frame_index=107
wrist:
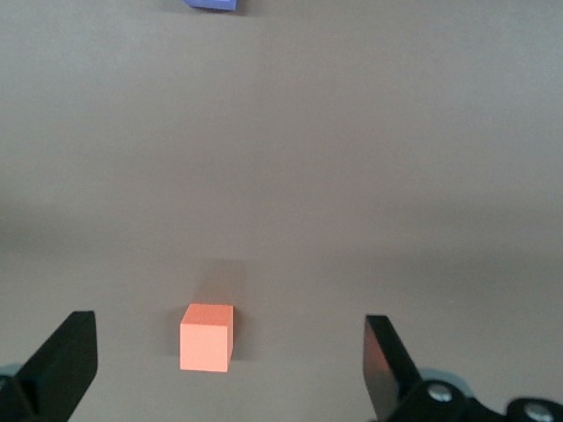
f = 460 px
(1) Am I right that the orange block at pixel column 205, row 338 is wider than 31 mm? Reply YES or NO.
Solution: YES
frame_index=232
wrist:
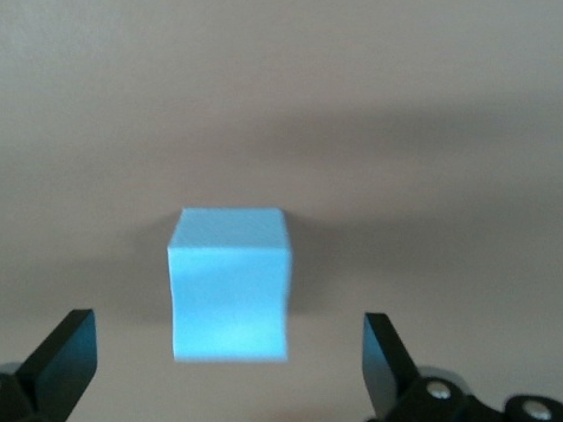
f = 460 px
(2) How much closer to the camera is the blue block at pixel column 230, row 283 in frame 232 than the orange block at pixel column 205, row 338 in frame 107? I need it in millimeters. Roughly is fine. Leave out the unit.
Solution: 353
